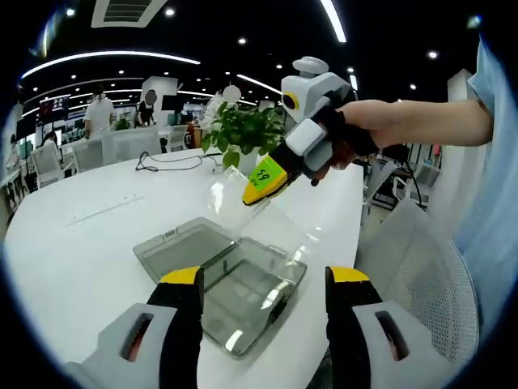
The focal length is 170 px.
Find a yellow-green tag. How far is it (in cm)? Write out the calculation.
Position in the image: (267, 170)
Edges: (254, 185), (276, 163)
Apparent size = sqrt((276 - 254)**2 + (185 - 163)**2) = 31 px
True size ~ 2.8 cm
Distance from the camera = focal length * true size / apparent size = 170 * 2.8 / 31 = 15.4 cm
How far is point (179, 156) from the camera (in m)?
0.935
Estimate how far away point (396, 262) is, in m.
0.205
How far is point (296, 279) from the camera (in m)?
0.205
